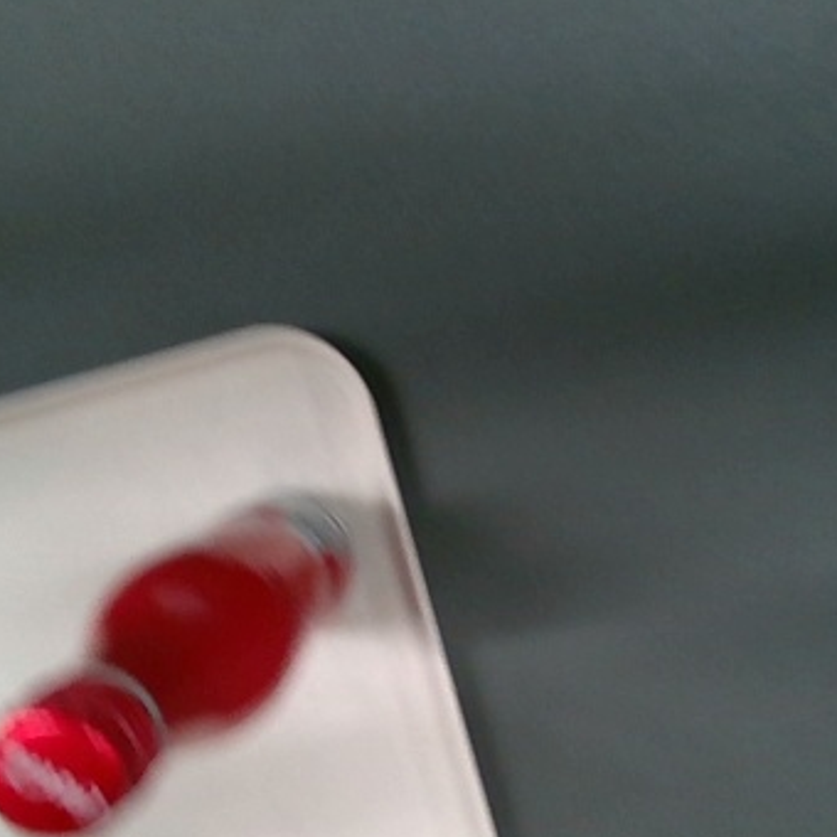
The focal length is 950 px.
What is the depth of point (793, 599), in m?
0.345
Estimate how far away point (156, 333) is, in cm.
33.1
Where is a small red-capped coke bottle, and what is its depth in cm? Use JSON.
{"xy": [198, 636], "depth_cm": 21.9}
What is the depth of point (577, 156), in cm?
31.8
